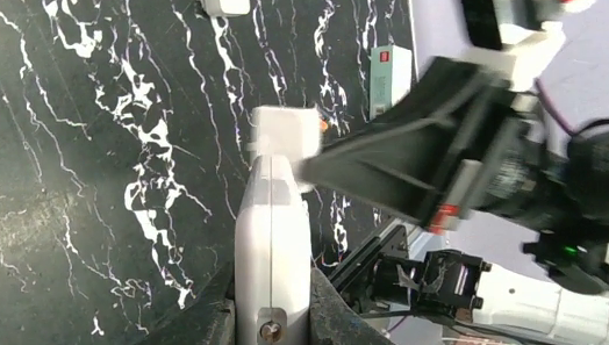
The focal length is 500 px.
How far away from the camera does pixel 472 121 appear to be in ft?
0.984

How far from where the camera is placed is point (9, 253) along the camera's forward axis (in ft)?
0.964

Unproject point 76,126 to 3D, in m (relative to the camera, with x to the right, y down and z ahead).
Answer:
(-0.152, -0.031, 0.330)

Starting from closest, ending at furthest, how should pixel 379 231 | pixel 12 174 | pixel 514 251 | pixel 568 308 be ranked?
1. pixel 12 174
2. pixel 568 308
3. pixel 379 231
4. pixel 514 251

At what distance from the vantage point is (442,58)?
324 mm

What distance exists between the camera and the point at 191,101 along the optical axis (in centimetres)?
41.2

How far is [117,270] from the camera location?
0.358 metres

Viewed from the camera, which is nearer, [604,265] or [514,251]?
[604,265]

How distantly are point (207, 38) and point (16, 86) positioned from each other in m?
0.168

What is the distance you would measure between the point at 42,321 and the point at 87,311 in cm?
3.2

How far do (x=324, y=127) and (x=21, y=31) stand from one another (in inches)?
13.00

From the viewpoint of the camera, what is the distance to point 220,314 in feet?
0.331

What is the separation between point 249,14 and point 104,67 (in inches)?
6.51

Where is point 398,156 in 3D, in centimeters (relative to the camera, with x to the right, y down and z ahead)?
(5.5, -0.9, 30.3)

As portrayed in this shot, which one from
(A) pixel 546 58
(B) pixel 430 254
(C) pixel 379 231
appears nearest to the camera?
(A) pixel 546 58

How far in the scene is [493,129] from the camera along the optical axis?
0.305 metres

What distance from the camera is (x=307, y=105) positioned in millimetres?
549

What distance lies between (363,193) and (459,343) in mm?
818

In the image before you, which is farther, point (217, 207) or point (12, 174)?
point (217, 207)

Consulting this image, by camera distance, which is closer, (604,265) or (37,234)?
(37,234)

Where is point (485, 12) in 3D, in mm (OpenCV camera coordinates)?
(107, -95, 312)

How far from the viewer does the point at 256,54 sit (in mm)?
477

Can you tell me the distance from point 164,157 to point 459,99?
0.730 feet
